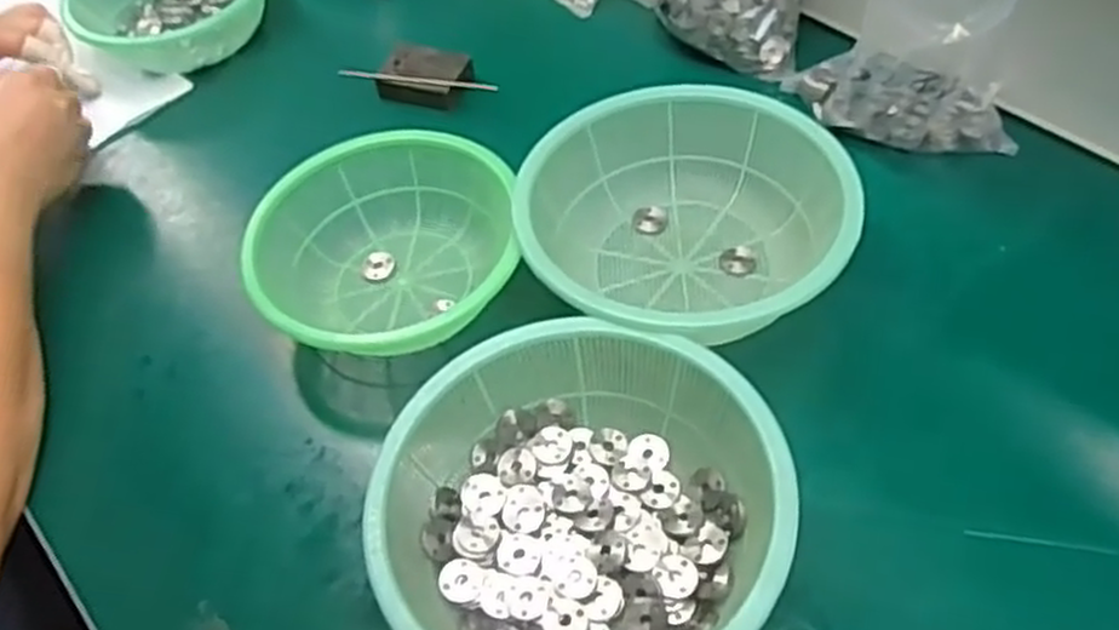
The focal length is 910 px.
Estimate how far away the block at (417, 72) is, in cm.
67.4
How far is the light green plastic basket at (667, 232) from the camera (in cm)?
52.4
